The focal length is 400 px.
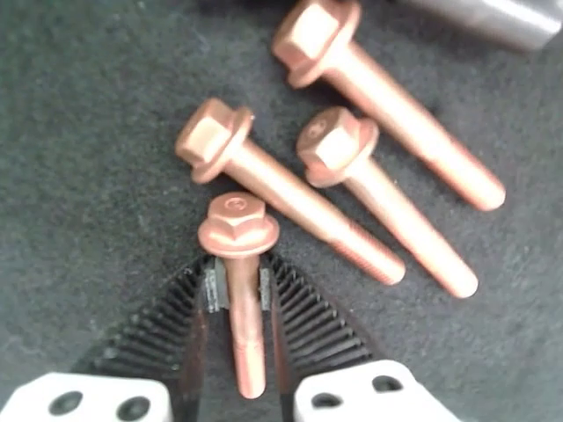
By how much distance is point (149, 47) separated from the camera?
0.102 m

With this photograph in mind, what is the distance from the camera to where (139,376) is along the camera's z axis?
8.1cm

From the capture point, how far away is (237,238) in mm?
104

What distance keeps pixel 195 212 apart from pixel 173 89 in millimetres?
39

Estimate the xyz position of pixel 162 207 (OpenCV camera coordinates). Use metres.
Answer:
(-0.035, 0.001, 0.126)

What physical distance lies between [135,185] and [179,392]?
0.065 meters

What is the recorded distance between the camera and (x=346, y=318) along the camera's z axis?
9.5 centimetres

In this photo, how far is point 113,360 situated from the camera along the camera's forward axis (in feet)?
0.272

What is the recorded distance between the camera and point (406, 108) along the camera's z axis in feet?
0.352

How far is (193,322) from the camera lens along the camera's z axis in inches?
3.76

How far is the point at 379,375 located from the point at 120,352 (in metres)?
0.054

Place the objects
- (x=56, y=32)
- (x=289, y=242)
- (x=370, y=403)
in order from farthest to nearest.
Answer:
(x=289, y=242)
(x=56, y=32)
(x=370, y=403)

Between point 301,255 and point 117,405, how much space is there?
0.288 ft

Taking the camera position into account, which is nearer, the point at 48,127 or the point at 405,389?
the point at 405,389

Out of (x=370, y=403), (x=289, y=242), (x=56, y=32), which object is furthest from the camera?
(x=289, y=242)

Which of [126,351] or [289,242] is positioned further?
[289,242]

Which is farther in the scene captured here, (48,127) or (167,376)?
(48,127)

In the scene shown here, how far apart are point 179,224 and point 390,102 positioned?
0.074m

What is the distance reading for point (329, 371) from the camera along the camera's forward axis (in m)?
0.084

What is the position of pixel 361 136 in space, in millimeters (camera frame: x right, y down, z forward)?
(23, -18, 104)

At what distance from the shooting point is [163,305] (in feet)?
0.320

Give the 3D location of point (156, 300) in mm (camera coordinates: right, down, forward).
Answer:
(-29, 24, 99)

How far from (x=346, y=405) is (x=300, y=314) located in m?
0.027
